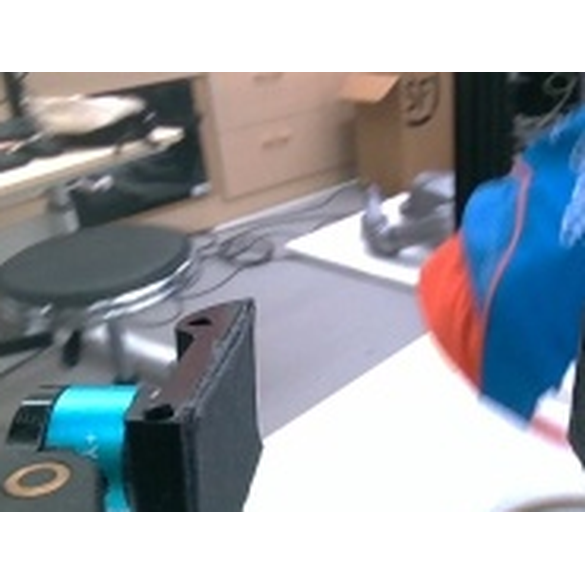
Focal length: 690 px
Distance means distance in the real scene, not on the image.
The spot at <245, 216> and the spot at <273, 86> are 56 cm apart.
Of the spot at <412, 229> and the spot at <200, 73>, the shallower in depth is the spot at <412, 229>.
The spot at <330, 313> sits 210 cm from the camera.
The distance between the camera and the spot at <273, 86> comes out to 298 cm.
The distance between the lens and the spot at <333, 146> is 326 cm.
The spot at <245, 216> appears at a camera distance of 304 cm.
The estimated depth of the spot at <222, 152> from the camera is 291 cm.
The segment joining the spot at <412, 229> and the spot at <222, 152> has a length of 99 cm.
